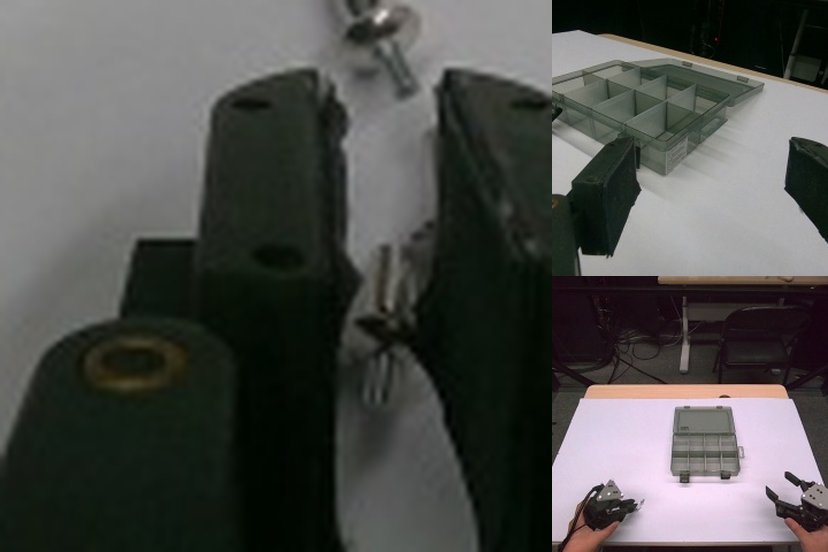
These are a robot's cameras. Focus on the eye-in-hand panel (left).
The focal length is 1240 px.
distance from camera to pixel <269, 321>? Estimated at 3.1 in.
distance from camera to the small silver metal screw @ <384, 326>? Estimated at 4.4 in.
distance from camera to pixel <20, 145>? Estimated at 5.0 in.
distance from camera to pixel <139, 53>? Estimated at 5.1 in.
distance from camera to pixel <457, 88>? Estimated at 4.1 in.
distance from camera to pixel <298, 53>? Estimated at 5.1 in.
